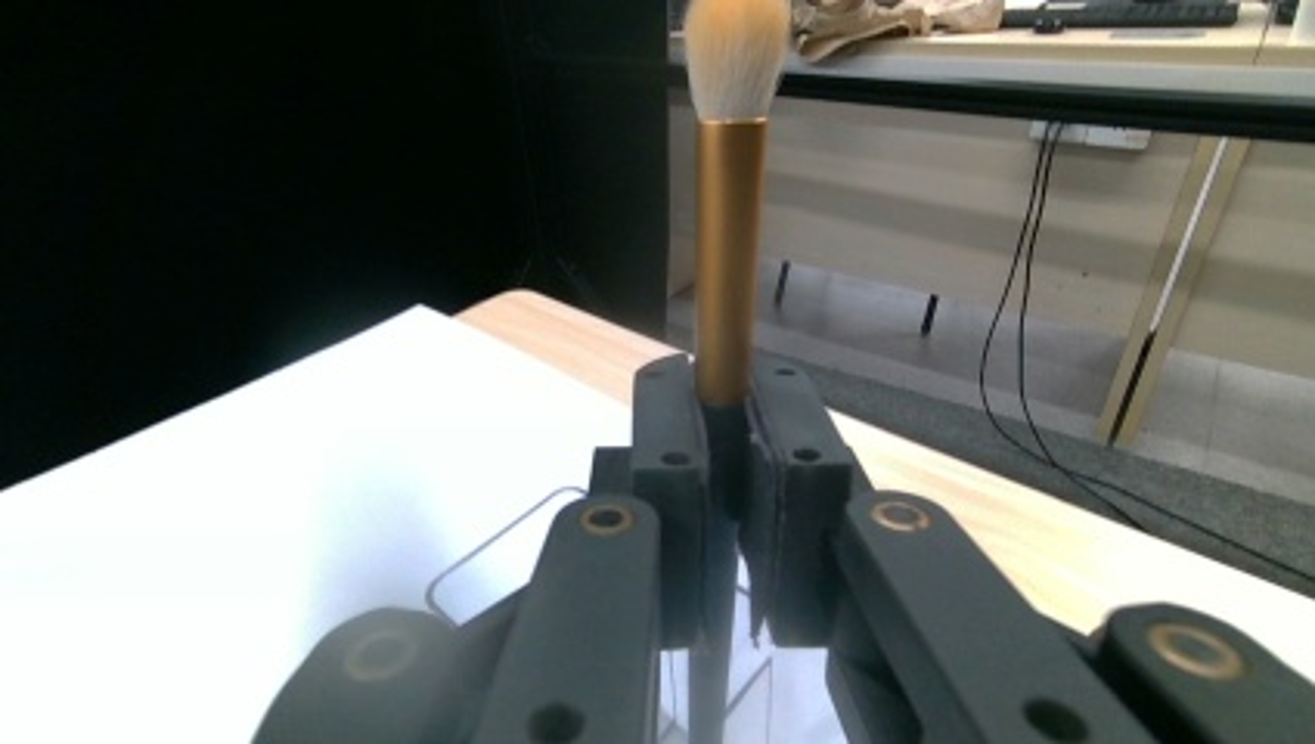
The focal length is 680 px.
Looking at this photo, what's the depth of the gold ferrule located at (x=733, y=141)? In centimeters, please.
about 8.0 centimeters
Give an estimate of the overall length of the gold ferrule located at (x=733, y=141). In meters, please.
about 0.037 meters
